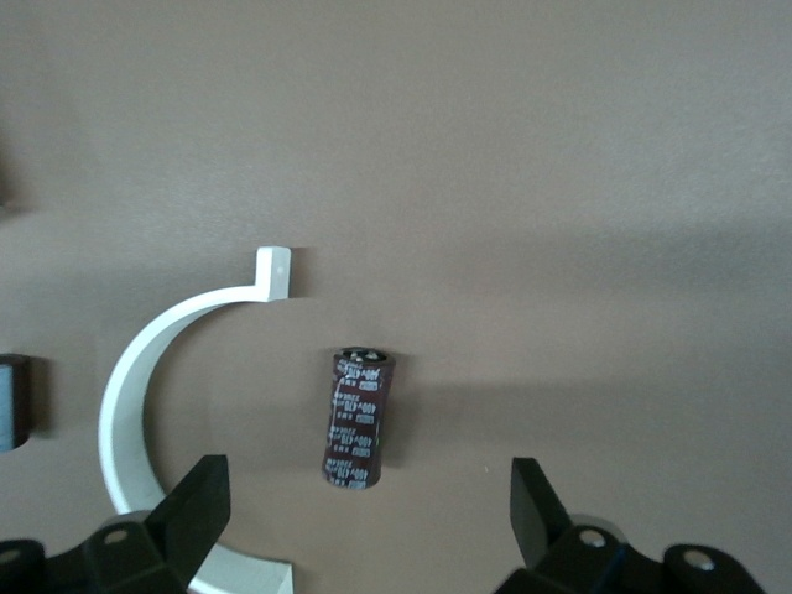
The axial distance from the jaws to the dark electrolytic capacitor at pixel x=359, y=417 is 5 cm.
